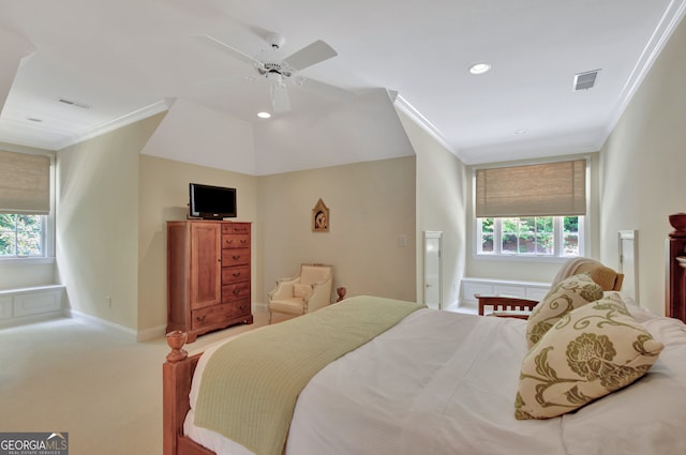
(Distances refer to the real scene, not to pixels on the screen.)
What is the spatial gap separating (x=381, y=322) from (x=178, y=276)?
9.94ft

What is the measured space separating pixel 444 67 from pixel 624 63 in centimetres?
147

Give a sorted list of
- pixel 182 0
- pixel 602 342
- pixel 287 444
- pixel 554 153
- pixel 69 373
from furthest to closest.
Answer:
pixel 554 153 → pixel 69 373 → pixel 182 0 → pixel 287 444 → pixel 602 342

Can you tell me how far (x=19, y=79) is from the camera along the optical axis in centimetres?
302

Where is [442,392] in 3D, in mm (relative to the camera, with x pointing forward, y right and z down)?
(1172, 370, 616)

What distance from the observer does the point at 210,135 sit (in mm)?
4211

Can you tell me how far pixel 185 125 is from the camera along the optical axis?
3896mm

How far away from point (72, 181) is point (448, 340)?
19.3 feet

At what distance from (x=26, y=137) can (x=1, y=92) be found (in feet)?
10.5

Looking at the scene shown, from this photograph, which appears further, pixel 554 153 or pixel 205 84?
pixel 554 153

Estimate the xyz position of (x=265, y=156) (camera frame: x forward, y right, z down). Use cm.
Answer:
(500, -124, -113)

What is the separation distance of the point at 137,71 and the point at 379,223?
9.93 feet

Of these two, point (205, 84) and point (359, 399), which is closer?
point (359, 399)

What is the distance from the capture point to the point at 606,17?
2062mm

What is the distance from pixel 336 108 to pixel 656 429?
12.0 feet

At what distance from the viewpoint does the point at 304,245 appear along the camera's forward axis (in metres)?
4.90

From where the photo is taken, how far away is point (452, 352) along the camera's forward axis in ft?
5.22

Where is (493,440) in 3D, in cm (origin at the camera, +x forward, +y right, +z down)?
(93, 45, 63)

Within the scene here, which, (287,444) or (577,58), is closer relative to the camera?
(287,444)

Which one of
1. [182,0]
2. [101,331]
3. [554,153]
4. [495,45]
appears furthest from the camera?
[554,153]

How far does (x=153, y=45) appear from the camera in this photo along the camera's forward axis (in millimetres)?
2465

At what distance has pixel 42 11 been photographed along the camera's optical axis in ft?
6.85

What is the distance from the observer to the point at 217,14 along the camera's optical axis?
2.10 metres
